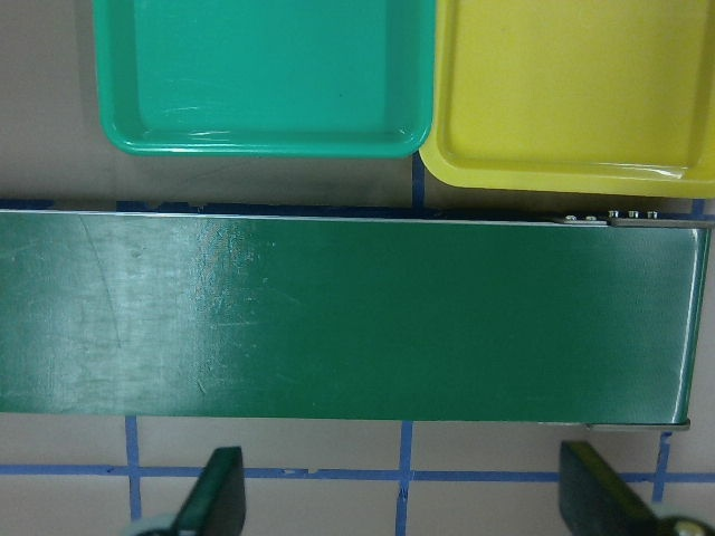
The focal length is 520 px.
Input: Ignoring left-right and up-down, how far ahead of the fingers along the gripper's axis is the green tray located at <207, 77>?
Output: 0.264 m.
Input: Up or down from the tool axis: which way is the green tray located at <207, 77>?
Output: It's up in the gripper's frame.
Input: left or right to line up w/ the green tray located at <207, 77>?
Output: Pretty sure it's left.
